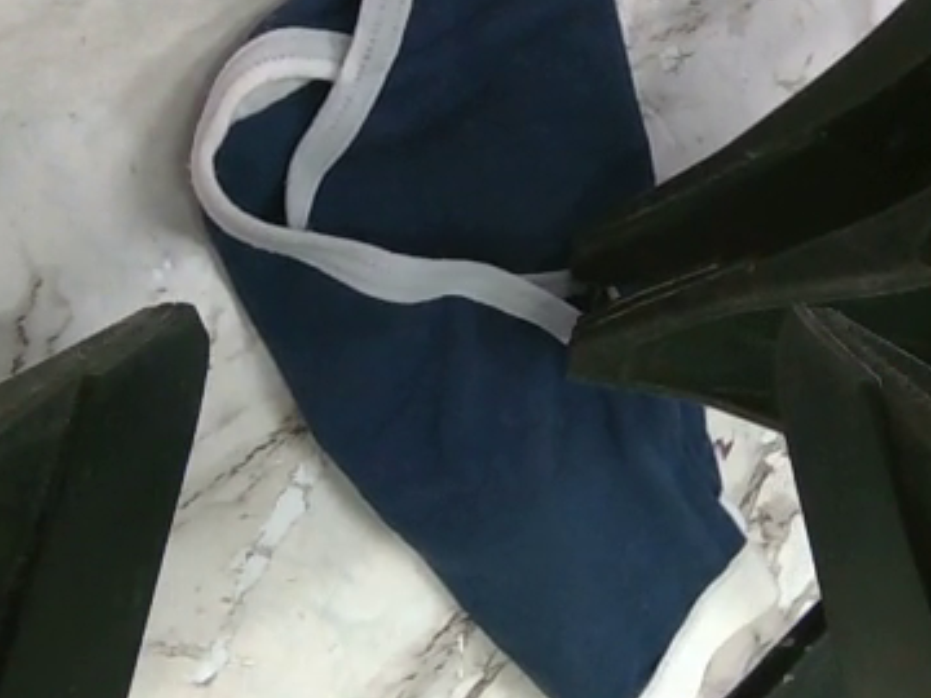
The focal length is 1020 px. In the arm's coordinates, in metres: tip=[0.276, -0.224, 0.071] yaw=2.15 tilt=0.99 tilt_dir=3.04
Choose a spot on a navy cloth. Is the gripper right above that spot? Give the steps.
Navy cloth: pixel (557, 500)
Going straight down, the gripper lands at: (339, 284)
Gap right in the image ≈ 0.054 m
Gap up in the image ≈ -0.058 m
Image right, in the arm's axes = (cos(yaw), sin(yaw)) = (cos(2.15), sin(2.15)) = (-0.547, 0.837)
Image up, in the arm's axes = (-sin(yaw), cos(yaw)) = (-0.837, -0.547)
Move = gap right · image right + gap up · image up = 0.054 · (-0.547, 0.837) + (-0.058) · (-0.837, -0.547) = (0.019, 0.077) m
Goal = tip + move = (0.276, -0.224) + (0.019, 0.077) = (0.295, -0.147) m
Distance to move = √(0.019² + 0.077²) = 0.079 m
Lined up (within 0.02 m)? 0.079 ≥ 0.02, so no
